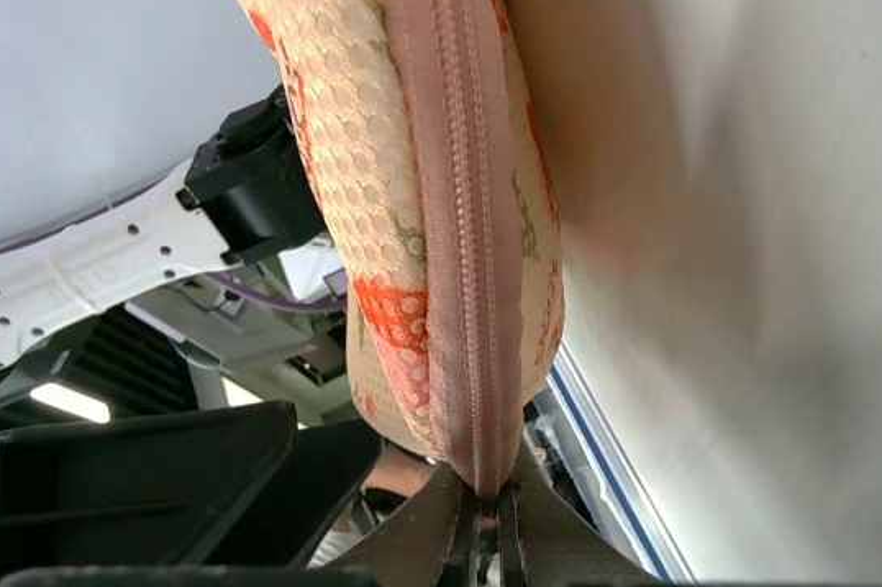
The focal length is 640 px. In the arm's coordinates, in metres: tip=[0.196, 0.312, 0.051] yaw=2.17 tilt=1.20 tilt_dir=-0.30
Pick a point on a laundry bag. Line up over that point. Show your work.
Laundry bag: pixel (427, 205)
Going straight down, the gripper lands at: (658, 361)
Error right in the picture ≈ -0.038 m
Error up in the picture ≈ 0.058 m
Picture right, in the arm's axes = (cos(yaw), sin(yaw)) = (cos(2.17), sin(2.17)) = (-0.564, 0.826)
Picture up, in the arm's axes = (-sin(yaw), cos(yaw)) = (-0.826, -0.564)
Move = error right × picture right + error up × picture up = -0.038 × (-0.564, 0.826) + 0.058 × (-0.826, -0.564) = (-0.026, -0.064) m
Goal = tip + move = (0.196, 0.312) + (-0.026, -0.064) = (0.170, 0.248) m
Distance to move = √((-0.026)² + (-0.064)²) = 0.069 m
Lined up before the move (within 0.02 m)? 0.069 ≥ 0.02, so no
